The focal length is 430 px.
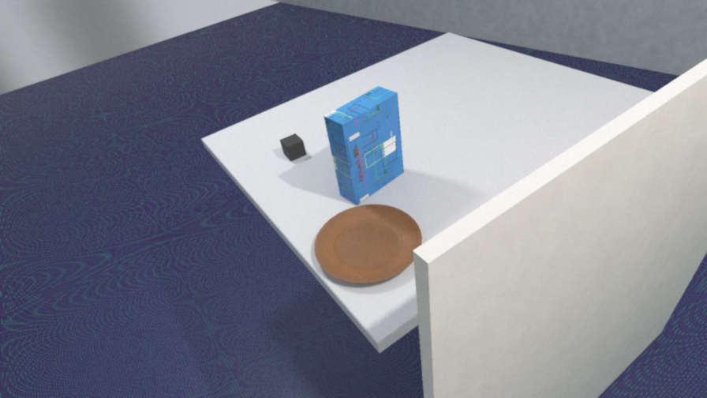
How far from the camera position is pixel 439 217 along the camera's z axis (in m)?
0.874

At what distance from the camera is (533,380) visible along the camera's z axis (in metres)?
0.779

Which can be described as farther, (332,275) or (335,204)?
(335,204)

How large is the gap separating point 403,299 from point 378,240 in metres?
0.146

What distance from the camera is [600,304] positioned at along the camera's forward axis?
2.610 feet

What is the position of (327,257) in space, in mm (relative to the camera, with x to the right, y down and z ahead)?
(-49, 111, 817)

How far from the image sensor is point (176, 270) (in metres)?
2.014

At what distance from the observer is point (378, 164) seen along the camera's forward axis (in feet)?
3.044

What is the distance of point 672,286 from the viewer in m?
1.151

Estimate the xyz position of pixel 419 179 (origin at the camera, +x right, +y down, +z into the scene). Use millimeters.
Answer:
(149, -44, 976)

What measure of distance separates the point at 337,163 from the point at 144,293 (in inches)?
57.39

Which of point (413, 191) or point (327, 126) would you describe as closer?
point (327, 126)

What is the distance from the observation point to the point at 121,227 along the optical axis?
2317 millimetres

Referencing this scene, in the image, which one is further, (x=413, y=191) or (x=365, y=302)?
(x=413, y=191)

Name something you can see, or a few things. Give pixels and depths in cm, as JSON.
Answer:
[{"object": "box", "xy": [366, 144], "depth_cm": 87.5}, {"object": "plate", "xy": [368, 243], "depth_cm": 84.1}, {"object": "block", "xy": [293, 147], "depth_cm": 108.4}]

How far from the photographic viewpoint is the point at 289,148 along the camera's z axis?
3.548ft

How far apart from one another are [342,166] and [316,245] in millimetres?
175

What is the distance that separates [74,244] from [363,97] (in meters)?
2.083
